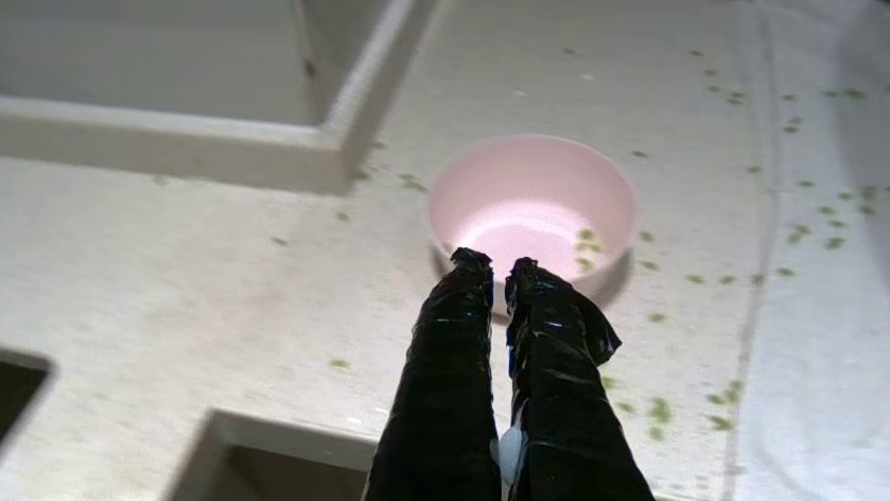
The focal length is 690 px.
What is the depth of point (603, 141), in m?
0.504
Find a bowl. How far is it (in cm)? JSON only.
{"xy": [531, 194], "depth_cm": 45.2}
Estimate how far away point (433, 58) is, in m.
0.579
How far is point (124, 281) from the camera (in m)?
0.439
